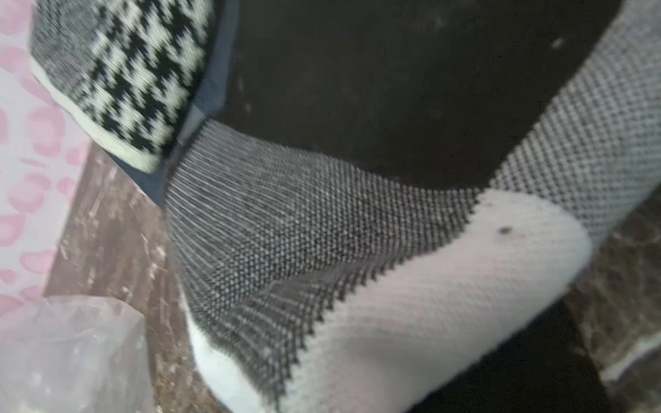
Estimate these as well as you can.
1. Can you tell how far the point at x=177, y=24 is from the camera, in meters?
Close to 0.215 meters.
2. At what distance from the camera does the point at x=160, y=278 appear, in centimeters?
That's 31.7 centimeters.
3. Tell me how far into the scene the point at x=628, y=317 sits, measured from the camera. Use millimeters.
Maybe 120 millimeters.
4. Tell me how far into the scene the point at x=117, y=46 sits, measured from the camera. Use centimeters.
Close to 22.6 centimeters.
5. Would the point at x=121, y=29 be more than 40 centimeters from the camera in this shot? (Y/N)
N
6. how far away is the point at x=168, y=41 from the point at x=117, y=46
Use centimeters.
approx 3.9 centimeters
